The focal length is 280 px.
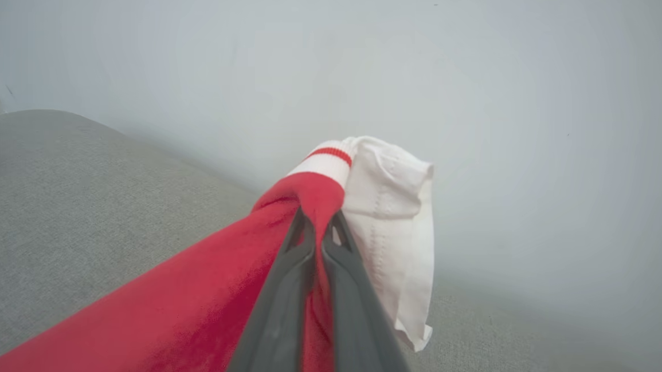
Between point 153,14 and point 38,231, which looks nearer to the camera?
point 38,231

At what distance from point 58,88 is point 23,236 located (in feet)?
1.979

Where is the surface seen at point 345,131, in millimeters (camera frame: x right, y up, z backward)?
(20, 77, -402)

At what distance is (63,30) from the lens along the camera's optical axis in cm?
54.6

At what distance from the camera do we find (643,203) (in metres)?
0.294

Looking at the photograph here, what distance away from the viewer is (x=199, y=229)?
0.286 m

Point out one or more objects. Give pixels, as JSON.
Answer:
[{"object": "white sleeve", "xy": [398, 204]}, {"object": "red cloth", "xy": [191, 301]}]

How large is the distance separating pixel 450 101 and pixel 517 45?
8.0 centimetres

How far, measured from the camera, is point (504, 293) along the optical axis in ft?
1.346

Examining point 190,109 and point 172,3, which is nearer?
point 172,3

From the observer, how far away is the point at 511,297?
1.342ft

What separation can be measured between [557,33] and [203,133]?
51.3 cm

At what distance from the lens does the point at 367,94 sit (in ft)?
1.207

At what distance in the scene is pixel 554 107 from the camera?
29.5 centimetres

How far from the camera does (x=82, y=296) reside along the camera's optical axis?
206 mm

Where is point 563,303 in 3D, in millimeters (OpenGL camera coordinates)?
(329, -165, -378)

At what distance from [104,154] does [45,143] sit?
0.098m

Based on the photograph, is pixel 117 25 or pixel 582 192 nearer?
pixel 582 192
